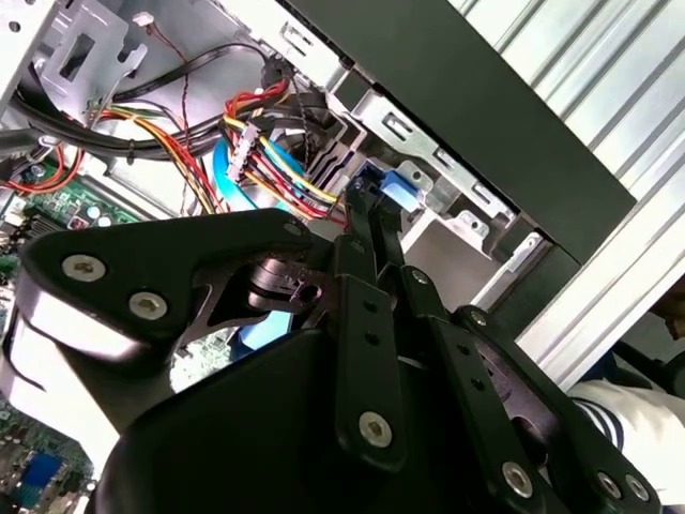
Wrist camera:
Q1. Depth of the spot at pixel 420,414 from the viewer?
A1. 79 mm

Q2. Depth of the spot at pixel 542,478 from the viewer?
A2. 69 mm

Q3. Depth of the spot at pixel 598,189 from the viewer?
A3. 176 mm

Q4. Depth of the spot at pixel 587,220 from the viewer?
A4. 180 mm

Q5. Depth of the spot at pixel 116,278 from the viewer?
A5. 71 mm

